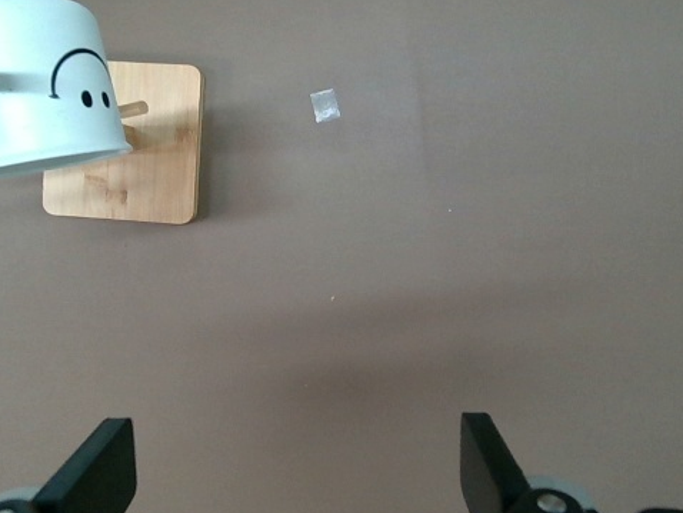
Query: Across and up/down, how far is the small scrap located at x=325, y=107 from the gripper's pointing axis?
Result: left by 0.001 meters; up by 0.138 meters
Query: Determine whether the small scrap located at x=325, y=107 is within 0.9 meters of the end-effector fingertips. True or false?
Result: true
